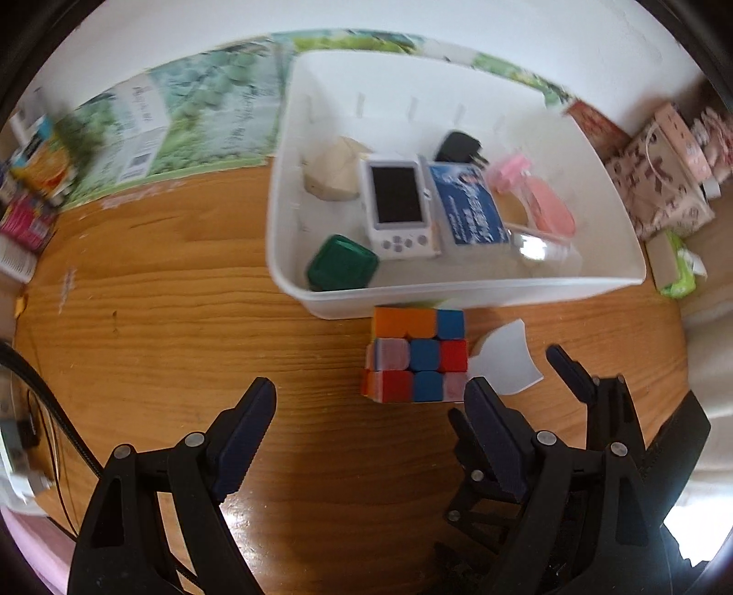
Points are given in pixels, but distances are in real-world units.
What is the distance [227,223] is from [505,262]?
25.3 cm

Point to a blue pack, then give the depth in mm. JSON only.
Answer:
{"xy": [472, 212], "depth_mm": 206}

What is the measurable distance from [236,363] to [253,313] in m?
0.040

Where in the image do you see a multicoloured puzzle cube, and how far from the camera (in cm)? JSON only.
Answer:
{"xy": [416, 354], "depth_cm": 15.1}

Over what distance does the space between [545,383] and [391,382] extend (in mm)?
169

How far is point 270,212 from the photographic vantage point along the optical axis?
127mm

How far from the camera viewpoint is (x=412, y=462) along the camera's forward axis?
18.6 centimetres

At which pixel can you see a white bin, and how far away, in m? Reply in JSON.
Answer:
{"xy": [458, 293], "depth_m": 0.141}

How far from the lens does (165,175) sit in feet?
0.733

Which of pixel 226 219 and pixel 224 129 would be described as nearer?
pixel 226 219

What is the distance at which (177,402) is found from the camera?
0.574ft

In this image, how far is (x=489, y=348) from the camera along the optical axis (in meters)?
0.194

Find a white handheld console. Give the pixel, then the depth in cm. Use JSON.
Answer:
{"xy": [396, 206], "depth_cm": 19.9}

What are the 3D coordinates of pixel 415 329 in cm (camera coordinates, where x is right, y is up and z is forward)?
(2.7, -1.3, 15.5)

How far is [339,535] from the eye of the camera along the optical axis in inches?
6.45

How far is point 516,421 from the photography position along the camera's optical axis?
0.078 m

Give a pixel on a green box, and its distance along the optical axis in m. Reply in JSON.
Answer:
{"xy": [341, 270], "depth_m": 0.171}

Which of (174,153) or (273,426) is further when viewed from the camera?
(174,153)

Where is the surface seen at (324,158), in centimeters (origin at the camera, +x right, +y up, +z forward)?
(-3.6, 12.6, 21.4)

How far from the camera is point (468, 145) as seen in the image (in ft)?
0.786

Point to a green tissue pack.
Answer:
(677, 270)

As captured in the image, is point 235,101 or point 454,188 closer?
point 454,188

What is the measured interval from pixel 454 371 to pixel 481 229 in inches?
4.58
